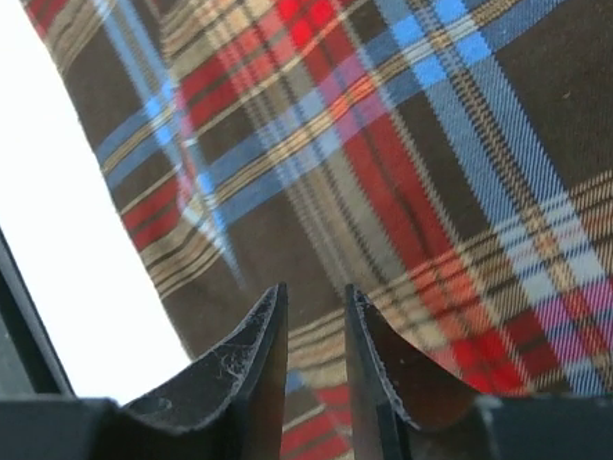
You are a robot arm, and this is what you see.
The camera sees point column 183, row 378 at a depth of 88 mm.
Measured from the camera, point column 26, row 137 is 305 mm away.
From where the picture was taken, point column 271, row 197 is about 175 mm away.
